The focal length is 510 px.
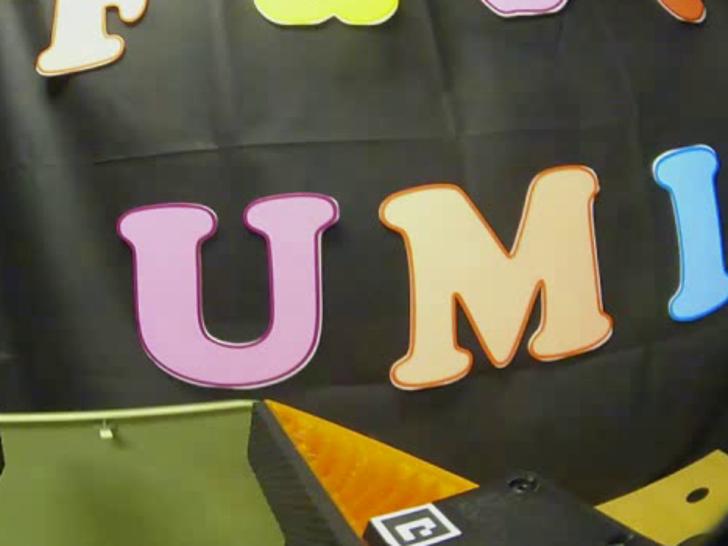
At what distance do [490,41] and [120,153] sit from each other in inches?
23.56

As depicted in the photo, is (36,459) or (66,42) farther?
(66,42)

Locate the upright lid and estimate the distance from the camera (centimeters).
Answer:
(123, 515), 18.7 centimeters

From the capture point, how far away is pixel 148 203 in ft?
2.05

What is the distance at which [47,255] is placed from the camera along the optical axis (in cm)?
61.6

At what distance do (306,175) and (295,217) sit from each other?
66mm

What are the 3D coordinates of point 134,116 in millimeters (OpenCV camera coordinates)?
(-324, -259, 623)

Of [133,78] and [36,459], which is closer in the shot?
[36,459]

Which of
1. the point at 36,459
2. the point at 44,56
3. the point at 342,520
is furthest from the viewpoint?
the point at 44,56

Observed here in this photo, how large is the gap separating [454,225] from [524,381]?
0.27 m

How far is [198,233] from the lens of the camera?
62.8 cm

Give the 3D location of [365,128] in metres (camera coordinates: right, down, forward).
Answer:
(0.010, -0.216, 0.652)

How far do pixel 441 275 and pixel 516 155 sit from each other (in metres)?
0.21

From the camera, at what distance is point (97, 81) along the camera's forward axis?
2.022 ft

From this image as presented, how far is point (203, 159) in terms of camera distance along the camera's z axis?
631 mm

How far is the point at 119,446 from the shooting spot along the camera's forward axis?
0.18m

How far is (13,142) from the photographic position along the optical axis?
60.4cm

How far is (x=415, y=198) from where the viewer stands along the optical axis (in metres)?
0.65
